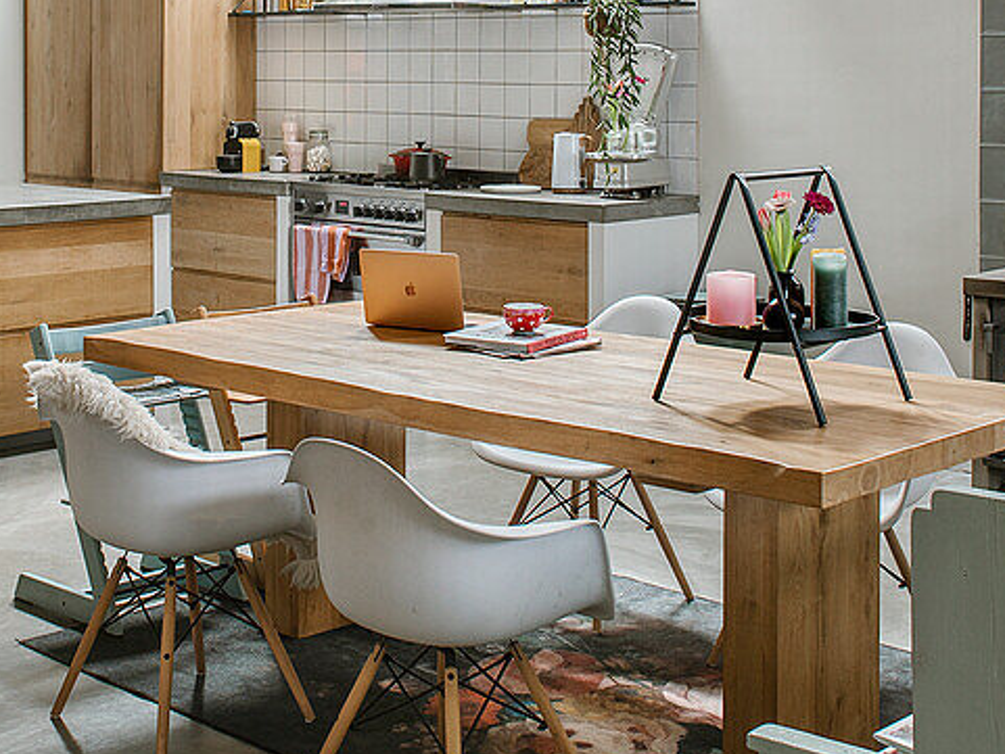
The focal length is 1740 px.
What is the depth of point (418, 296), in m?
4.043
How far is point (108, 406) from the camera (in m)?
3.336
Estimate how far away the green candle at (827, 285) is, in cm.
312.7
